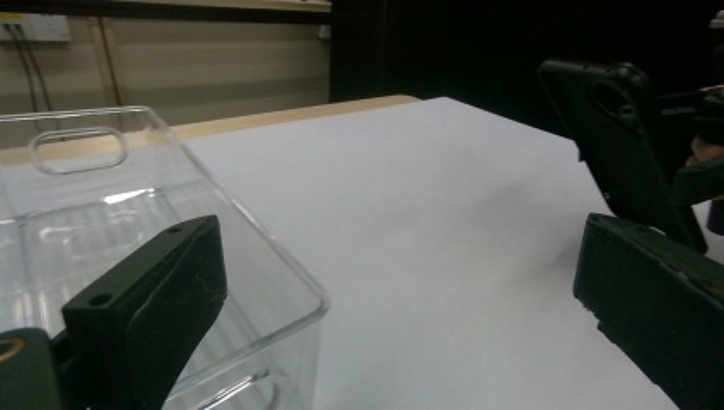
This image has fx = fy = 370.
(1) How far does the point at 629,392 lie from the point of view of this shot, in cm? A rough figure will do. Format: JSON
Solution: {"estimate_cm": 20}
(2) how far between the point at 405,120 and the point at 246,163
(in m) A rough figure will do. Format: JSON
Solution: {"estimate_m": 0.27}
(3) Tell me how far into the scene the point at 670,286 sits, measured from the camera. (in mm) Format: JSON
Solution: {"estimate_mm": 63}
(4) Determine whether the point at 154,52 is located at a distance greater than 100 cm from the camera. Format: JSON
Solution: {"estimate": true}
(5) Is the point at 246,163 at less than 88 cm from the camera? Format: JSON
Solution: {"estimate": true}
